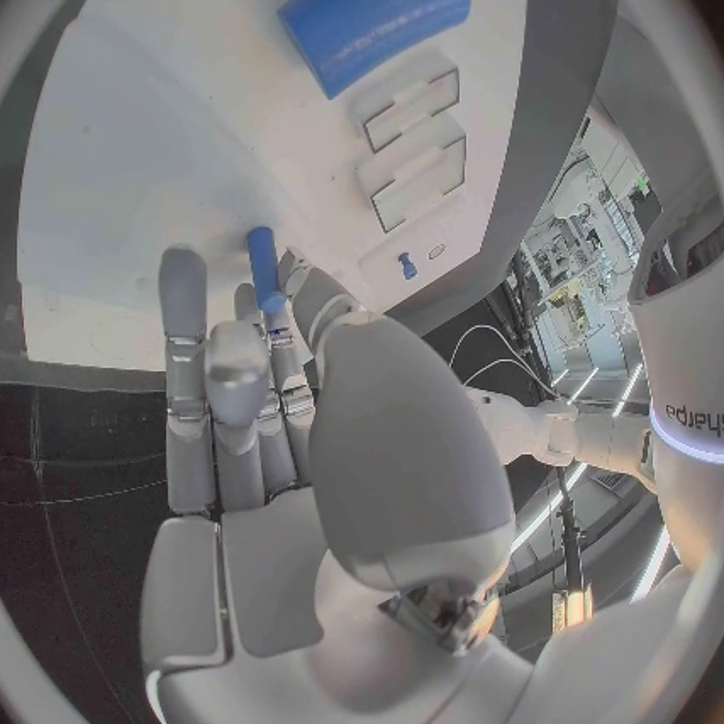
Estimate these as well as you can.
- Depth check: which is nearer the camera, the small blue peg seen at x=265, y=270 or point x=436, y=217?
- The small blue peg seen at x=265, y=270 is nearer the lens.
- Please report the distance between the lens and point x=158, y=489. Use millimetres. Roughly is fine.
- I'd estimate 507 mm.
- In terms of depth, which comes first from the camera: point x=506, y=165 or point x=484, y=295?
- Point x=506, y=165, it seems.
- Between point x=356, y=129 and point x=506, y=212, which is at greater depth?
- Farther: point x=506, y=212
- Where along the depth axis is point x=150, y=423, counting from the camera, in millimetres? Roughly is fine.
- 571 mm.
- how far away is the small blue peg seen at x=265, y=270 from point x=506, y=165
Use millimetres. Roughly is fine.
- Straight line: 231 mm.
